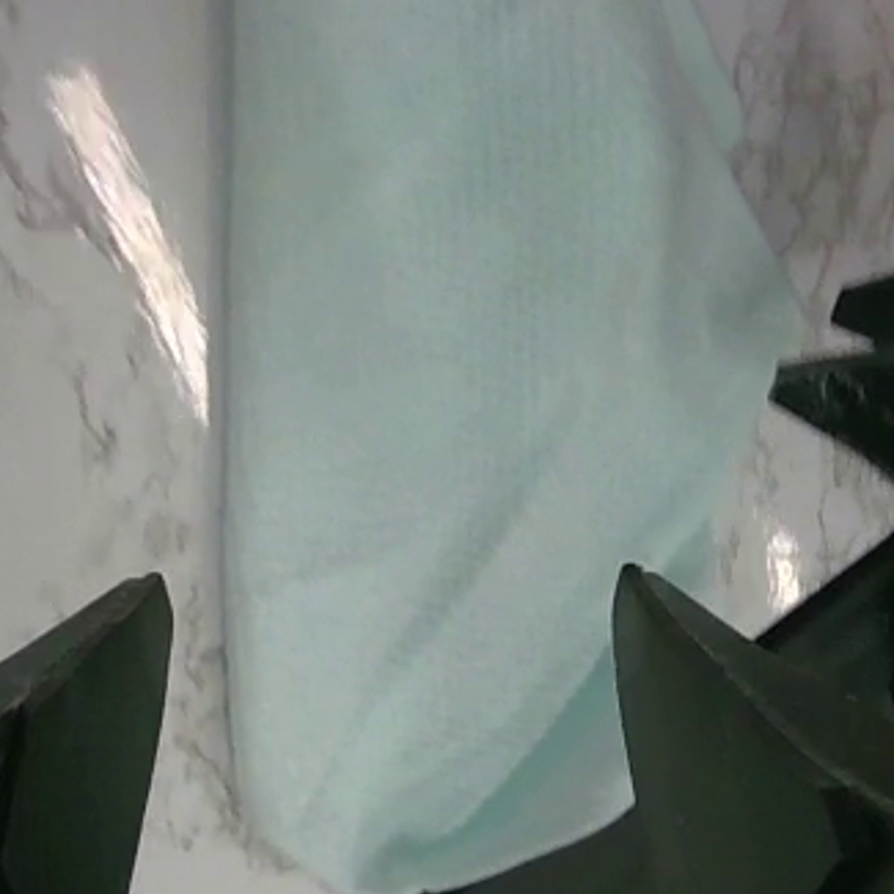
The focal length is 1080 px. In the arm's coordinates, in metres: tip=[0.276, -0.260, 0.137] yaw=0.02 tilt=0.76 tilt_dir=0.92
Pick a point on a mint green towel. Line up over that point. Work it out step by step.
Mint green towel: pixel (513, 314)
Going straight down, the gripper lands at: (117, 400)
Error right in the picture: about 0.104 m
Error up in the picture: about 0.012 m
Picture right, in the arm's axes = (cos(yaw), sin(yaw)) = (cos(0.02), sin(0.02)) = (1.000, 0.020)
Picture up, in the arm's axes = (-sin(yaw), cos(yaw)) = (-0.020, 1.000)
Move = error right * picture right + error up * picture up = 0.104 * (1.000, 0.020) + 0.012 * (-0.020, 1.000) = (0.104, 0.014) m
New position = tip + move = (0.276, -0.260) + (0.104, 0.014) = (0.380, -0.246) m
Length of the move = sqrt(0.104^2 + 0.014^2) = 0.105 m
Already lined up (within 0.02 m)? 0.105 >= 0.02, so no
